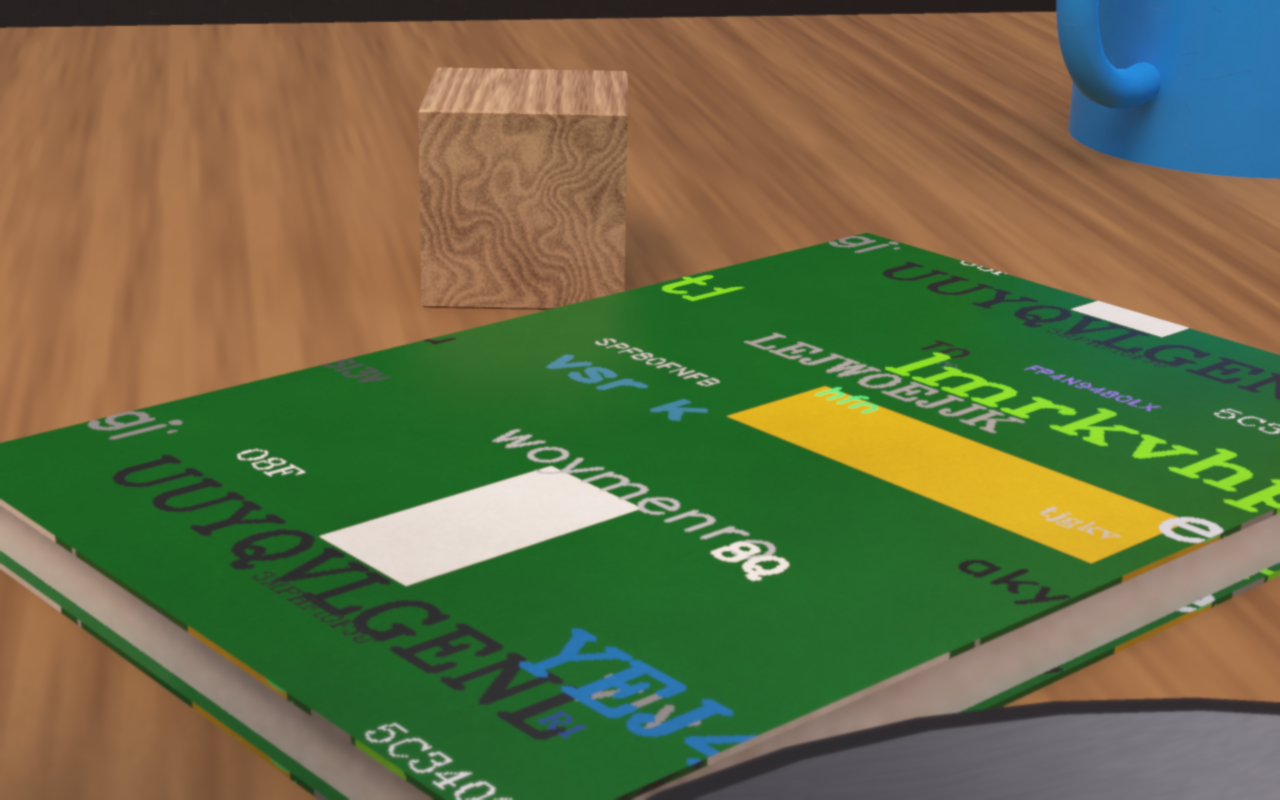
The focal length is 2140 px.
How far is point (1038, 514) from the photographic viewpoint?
0.306 m

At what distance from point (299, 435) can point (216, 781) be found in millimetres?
84

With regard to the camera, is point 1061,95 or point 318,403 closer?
point 318,403

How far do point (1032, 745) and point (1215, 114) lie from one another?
0.353 metres

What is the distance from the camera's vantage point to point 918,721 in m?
0.221

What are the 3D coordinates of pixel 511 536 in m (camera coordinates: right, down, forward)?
(-0.018, 0.019, 0.295)

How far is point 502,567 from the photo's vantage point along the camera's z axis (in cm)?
28.5

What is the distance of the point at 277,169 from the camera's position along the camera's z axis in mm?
530

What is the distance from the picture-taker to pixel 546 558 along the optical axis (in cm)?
28.8

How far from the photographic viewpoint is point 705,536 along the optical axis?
11.67 inches

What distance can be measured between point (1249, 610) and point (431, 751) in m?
0.129

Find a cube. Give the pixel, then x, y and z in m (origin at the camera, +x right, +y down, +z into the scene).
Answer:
[522,187], at (-0.023, -0.042, 0.419)

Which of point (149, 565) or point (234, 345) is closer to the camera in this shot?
point (149, 565)

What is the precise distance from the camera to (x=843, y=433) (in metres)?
0.335

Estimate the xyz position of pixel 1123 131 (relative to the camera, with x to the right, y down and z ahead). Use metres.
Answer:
(0.126, -0.070, 0.557)

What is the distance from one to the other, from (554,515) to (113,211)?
226 millimetres

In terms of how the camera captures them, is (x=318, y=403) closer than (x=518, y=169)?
Yes

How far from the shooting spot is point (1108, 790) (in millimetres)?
218
